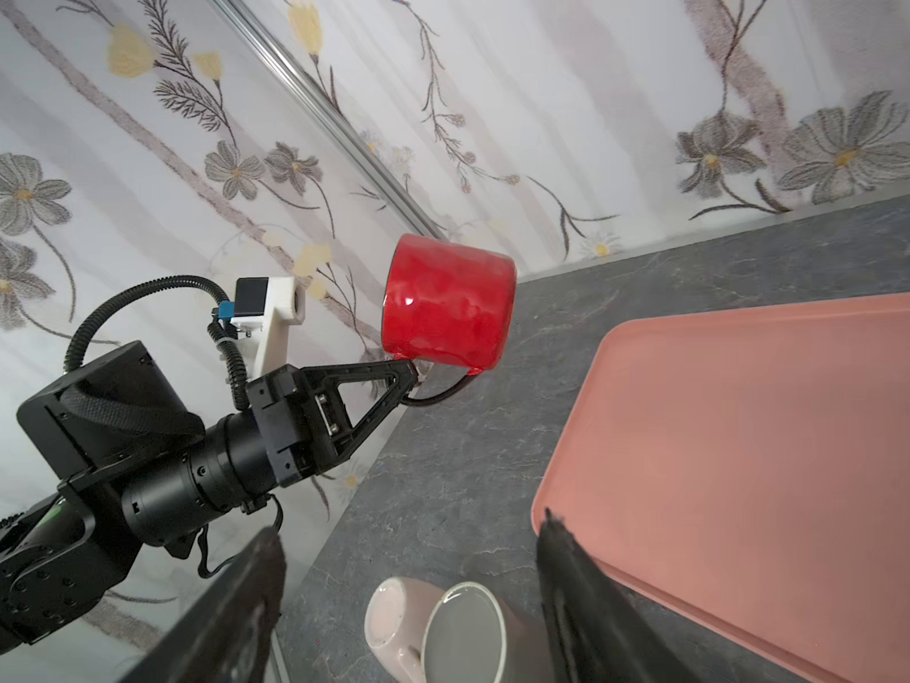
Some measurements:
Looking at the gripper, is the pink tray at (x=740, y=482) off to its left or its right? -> right
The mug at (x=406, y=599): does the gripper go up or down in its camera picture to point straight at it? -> down
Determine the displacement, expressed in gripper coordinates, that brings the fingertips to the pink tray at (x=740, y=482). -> right by 26.2 cm, then down by 14.8 cm, then forward by 15.3 cm
